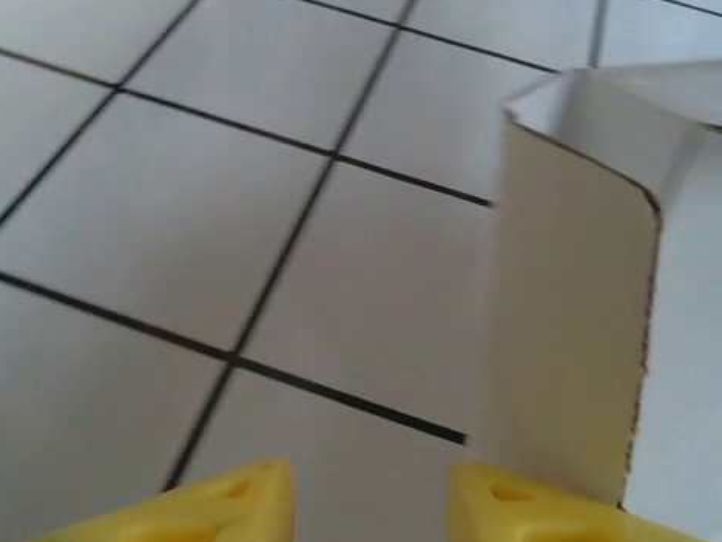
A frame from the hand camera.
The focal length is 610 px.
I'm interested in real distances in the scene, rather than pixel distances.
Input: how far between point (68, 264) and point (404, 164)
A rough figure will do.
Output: About 135mm
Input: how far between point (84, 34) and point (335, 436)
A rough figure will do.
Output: About 221mm
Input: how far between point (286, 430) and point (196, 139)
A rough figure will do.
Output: About 129mm
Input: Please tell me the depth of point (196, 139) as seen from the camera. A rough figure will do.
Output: About 252mm
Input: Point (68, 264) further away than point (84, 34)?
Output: No
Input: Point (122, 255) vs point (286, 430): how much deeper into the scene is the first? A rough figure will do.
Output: About 29mm
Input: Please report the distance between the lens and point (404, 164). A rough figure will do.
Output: About 257mm
